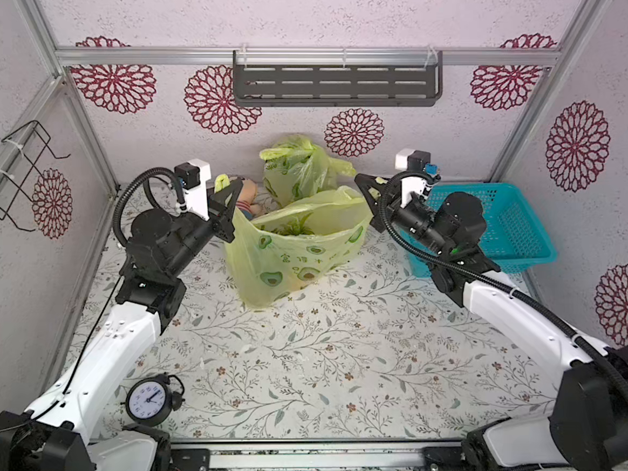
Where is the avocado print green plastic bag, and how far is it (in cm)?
(297, 168), 96.8 cm
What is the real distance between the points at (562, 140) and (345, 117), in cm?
53.6
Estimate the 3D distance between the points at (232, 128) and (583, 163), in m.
0.867
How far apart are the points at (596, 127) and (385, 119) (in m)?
0.475
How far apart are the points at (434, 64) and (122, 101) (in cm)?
78.9
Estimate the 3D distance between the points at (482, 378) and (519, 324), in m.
0.426
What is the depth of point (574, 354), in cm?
45.5
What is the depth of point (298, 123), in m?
1.124
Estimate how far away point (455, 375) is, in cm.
87.6
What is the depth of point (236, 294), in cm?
99.3
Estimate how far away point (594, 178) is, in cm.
88.7
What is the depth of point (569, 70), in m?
0.954
